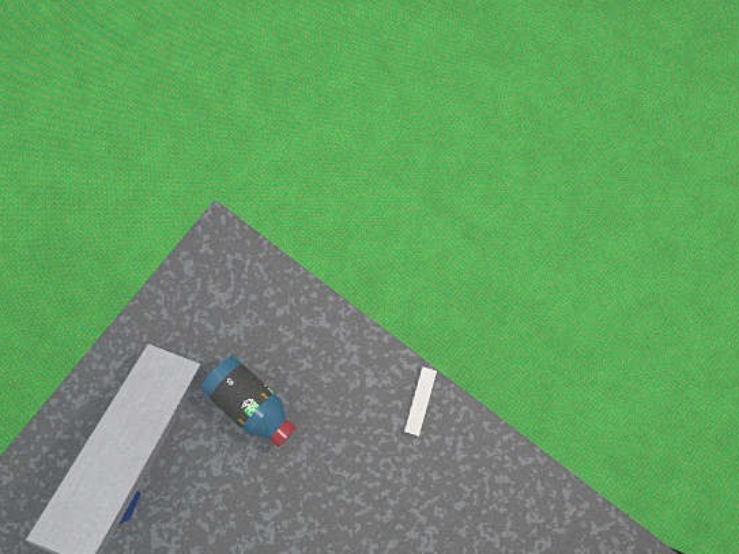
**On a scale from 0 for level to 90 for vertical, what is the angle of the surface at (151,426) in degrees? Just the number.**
25

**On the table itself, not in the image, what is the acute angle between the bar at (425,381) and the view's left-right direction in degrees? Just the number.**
74

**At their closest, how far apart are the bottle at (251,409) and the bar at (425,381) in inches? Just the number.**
4.9

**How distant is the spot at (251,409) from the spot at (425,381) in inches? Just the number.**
7.9

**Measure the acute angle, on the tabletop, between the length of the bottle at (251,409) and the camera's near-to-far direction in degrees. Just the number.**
53

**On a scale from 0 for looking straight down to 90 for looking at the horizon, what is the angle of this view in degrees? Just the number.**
12

